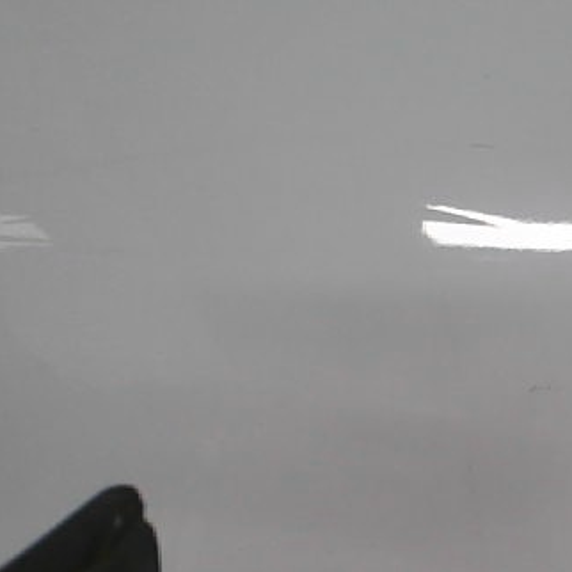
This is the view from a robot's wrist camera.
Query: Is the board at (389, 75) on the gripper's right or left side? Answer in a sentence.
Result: In the photo, the board at (389, 75) is found to the left of the gripper.
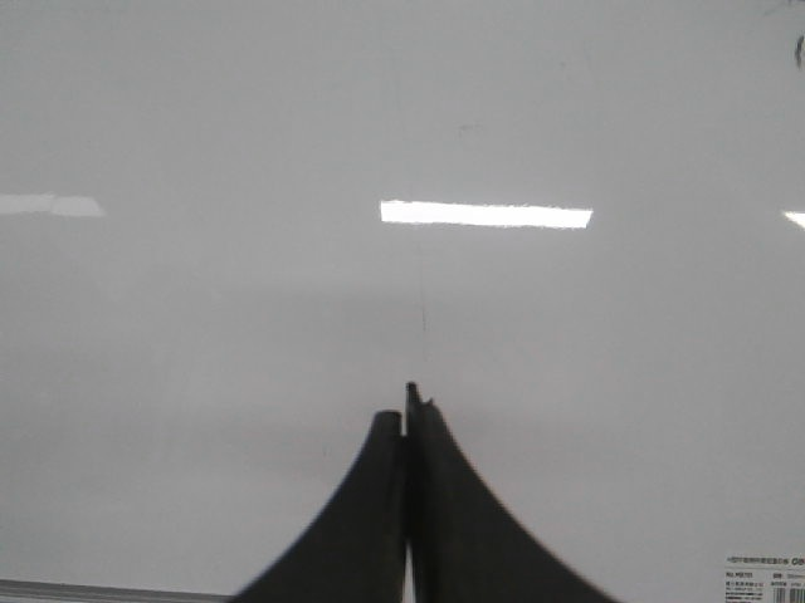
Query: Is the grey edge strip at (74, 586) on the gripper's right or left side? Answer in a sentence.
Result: In the photo, the grey edge strip at (74, 586) is found to the left of the gripper.
